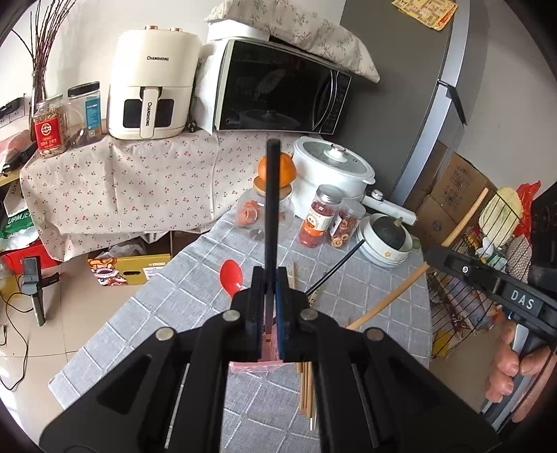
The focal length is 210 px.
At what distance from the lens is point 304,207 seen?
1.785ft

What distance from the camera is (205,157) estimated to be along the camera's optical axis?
55.3 cm

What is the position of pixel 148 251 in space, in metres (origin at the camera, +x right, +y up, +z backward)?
(-0.394, -0.105, -0.616)

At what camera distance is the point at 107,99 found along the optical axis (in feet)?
1.178

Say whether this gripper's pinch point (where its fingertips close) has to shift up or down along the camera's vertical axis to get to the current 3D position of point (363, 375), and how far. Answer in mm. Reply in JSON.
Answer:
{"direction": "down", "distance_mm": 18}

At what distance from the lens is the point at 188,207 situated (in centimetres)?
60.0

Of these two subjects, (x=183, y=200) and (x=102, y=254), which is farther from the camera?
(x=183, y=200)

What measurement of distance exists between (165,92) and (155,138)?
0.120m

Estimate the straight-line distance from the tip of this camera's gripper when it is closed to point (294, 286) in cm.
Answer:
29.6

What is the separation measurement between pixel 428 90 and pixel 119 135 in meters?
0.975

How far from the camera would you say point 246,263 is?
0.429 m

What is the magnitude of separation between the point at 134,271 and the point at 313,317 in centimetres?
61.4

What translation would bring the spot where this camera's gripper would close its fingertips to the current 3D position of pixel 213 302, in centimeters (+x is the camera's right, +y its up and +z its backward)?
(-9.6, -10.9, -21.4)

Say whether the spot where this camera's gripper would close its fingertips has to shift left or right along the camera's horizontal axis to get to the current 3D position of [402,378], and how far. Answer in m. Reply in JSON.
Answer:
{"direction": "right", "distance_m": 0.044}

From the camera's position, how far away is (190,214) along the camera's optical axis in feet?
1.984

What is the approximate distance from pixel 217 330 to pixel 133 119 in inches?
20.66

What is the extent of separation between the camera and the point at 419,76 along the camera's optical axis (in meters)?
0.500

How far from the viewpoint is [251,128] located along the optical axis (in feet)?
1.791

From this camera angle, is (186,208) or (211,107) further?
(186,208)

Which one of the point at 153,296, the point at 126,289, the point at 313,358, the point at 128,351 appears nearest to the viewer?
the point at 313,358

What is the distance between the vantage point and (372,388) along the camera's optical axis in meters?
0.043

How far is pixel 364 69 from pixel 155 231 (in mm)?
829

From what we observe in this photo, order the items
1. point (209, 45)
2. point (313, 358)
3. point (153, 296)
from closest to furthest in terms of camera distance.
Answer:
point (313, 358) → point (153, 296) → point (209, 45)

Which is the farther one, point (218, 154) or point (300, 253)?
point (218, 154)

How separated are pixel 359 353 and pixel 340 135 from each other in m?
0.965

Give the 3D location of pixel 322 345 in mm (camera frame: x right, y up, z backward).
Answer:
(18, -41, -60)

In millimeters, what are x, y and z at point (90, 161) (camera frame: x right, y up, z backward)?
(-432, 141, -370)
